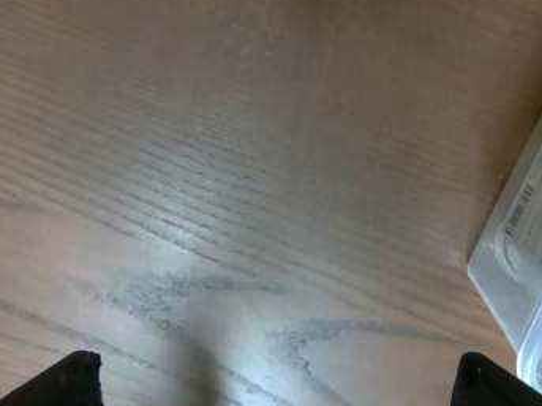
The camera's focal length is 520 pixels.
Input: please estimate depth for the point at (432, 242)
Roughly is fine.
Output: 29 centimeters
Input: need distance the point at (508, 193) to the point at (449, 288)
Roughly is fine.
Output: 6 centimeters
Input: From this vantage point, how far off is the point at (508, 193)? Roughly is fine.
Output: 27 centimeters
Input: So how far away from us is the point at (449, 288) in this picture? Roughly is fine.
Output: 29 centimeters
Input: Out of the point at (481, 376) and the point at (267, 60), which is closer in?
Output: the point at (481, 376)
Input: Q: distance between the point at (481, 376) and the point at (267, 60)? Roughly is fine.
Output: 20 centimeters
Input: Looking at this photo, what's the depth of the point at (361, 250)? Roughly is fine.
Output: 29 centimeters
